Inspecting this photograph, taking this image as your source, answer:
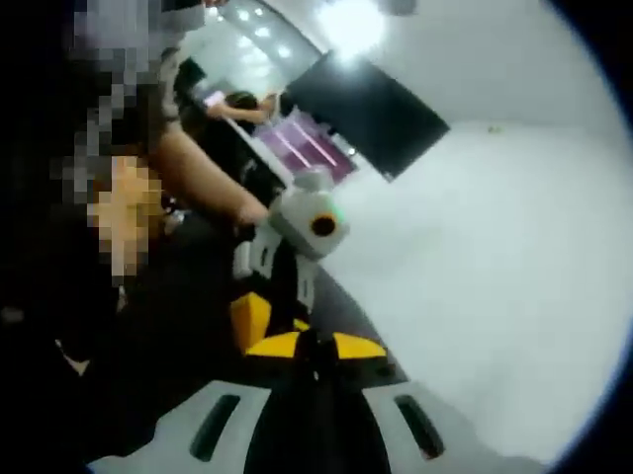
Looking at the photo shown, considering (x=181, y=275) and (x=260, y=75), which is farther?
(x=260, y=75)

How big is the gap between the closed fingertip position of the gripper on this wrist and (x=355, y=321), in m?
0.47

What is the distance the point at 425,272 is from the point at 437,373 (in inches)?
16.60

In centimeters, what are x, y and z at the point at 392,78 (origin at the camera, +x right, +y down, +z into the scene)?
(30.5, -65.1, 63.0)

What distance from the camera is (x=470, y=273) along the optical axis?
2.017 ft

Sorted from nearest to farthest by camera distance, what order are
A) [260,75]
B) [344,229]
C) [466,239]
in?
[344,229] → [466,239] → [260,75]

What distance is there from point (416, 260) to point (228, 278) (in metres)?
0.83

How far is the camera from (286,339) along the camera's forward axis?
0.10 meters

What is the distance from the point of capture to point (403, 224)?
41.30 inches

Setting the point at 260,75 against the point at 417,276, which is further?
the point at 260,75

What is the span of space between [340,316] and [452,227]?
69.5 cm

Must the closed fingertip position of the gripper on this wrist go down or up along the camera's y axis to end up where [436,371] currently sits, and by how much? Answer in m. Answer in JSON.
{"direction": "down", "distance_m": 0.362}

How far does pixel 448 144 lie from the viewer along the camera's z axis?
1216mm

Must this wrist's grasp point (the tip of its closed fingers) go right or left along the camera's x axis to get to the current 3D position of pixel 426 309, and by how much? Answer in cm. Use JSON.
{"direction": "right", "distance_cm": 38.9}

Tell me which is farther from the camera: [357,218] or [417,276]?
[357,218]

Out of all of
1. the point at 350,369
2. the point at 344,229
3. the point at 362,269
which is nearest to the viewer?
the point at 350,369

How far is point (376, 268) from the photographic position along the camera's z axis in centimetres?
98.5

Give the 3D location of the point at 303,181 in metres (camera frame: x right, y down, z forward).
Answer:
(-0.014, -0.057, 0.207)

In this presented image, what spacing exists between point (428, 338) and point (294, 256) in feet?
2.06

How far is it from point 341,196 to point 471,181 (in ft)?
3.48

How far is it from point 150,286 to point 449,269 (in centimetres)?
86.6

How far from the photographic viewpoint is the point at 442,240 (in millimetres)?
806

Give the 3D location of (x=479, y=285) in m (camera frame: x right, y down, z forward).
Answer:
(0.566, 0.168, 0.557)

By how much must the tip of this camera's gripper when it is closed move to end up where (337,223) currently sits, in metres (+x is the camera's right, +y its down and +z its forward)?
(0.009, -0.070, 0.080)

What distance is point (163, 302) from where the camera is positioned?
0.340 feet

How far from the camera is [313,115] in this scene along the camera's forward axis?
78.2 cm

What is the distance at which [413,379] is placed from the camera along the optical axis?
0.51 m
